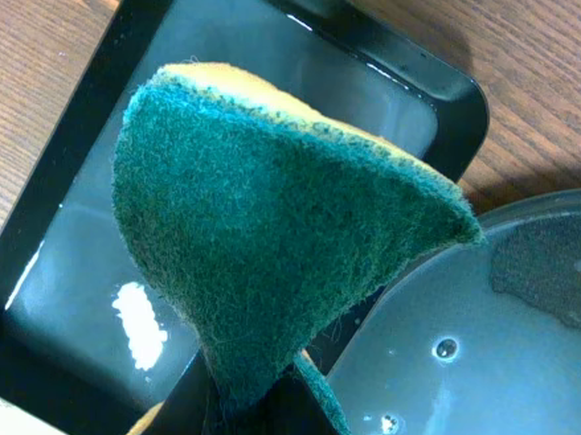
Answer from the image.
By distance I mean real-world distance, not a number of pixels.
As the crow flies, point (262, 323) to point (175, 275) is 0.6 in.
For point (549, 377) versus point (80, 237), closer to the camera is point (80, 237).
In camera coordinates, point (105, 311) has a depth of 10.1 in.
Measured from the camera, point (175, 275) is 2.7 in away.
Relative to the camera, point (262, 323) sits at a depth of 2.6 in.
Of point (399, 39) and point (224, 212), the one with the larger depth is point (399, 39).
